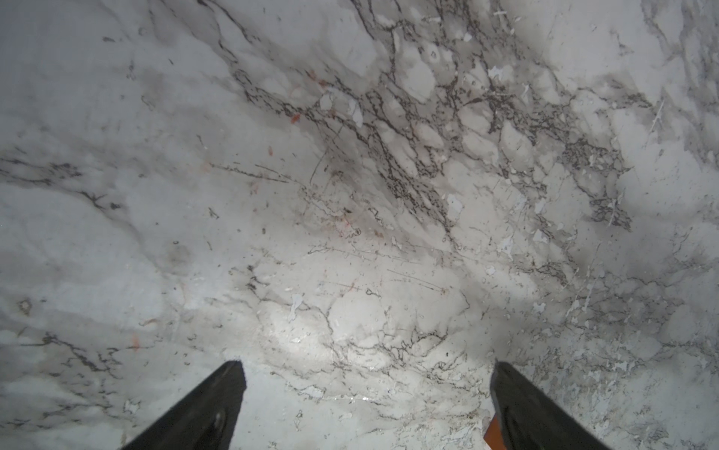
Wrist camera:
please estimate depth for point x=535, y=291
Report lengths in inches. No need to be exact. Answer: ~9 in
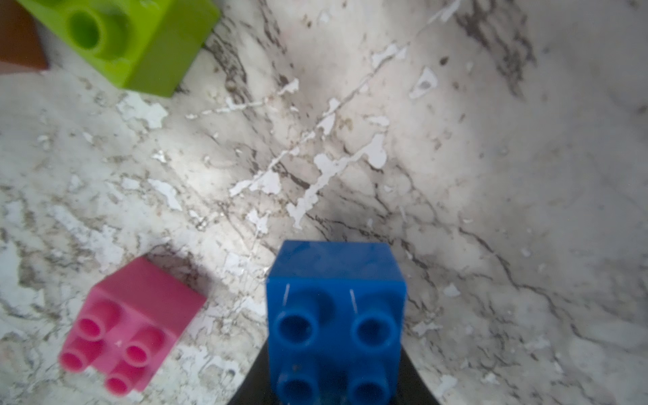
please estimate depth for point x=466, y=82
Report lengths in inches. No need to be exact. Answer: ~3 in
